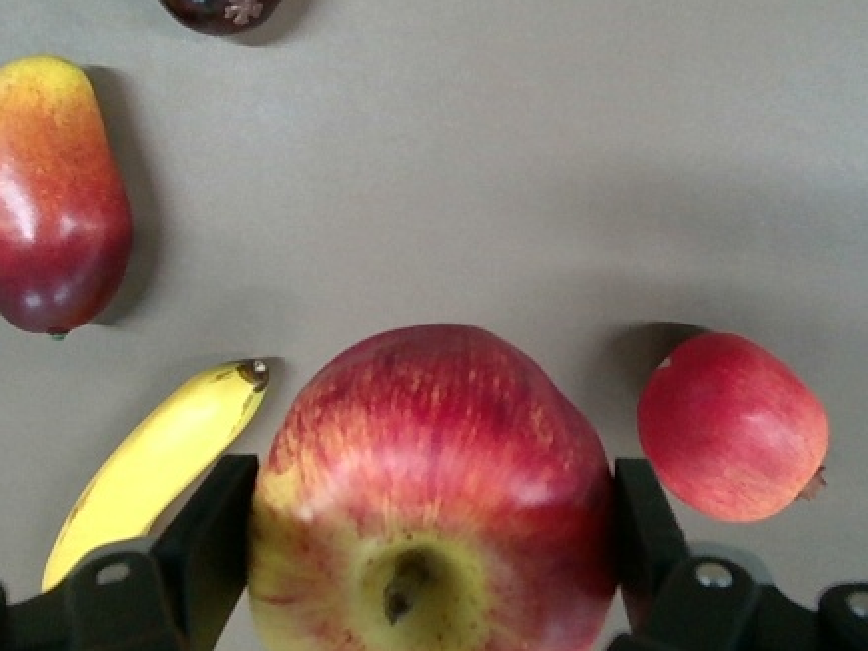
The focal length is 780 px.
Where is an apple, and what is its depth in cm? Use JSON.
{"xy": [430, 516], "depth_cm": 12.8}
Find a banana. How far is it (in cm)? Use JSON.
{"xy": [186, 432], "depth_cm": 34.9}
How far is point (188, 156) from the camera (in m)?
0.370
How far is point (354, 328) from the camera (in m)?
0.378
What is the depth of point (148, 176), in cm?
37.1
